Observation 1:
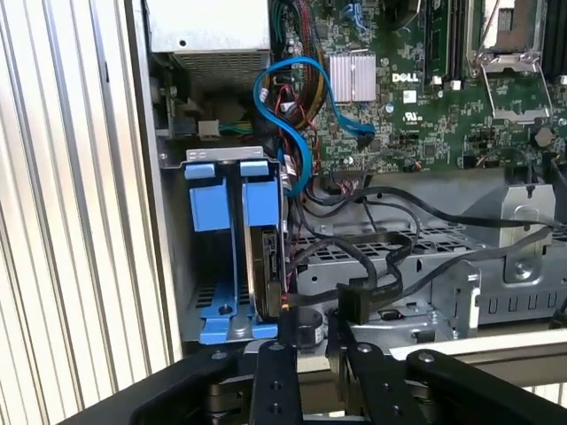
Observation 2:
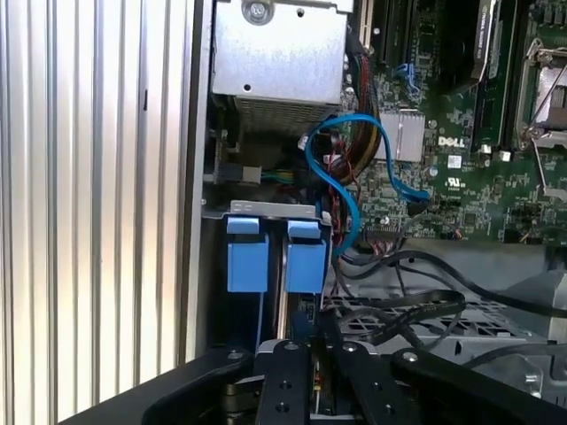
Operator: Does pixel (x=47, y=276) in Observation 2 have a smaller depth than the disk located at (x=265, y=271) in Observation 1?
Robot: No
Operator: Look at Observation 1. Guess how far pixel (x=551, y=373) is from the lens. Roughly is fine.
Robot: Around 24 cm
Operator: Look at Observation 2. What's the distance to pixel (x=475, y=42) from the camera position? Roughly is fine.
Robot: Around 25 cm
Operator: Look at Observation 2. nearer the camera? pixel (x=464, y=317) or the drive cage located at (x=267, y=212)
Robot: The drive cage located at (x=267, y=212)
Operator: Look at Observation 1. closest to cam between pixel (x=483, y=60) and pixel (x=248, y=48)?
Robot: Pixel (x=248, y=48)
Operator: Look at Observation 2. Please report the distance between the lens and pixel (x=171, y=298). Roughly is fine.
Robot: Around 34 cm
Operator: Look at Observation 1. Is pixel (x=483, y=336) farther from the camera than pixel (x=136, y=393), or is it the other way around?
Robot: Pixel (x=483, y=336)
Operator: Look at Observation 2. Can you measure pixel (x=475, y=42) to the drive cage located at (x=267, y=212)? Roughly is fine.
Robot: Around 20 cm
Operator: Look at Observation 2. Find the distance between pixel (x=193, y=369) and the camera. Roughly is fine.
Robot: Around 9 cm
